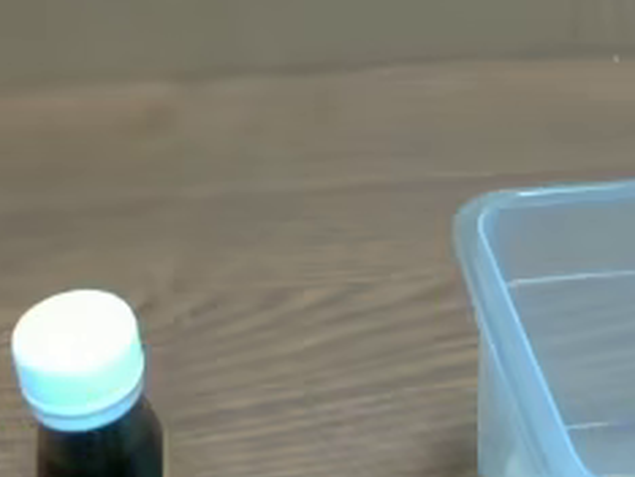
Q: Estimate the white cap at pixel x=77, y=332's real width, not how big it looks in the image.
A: 3 centimeters wide.
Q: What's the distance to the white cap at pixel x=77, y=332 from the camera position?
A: 21 centimeters, roughly.
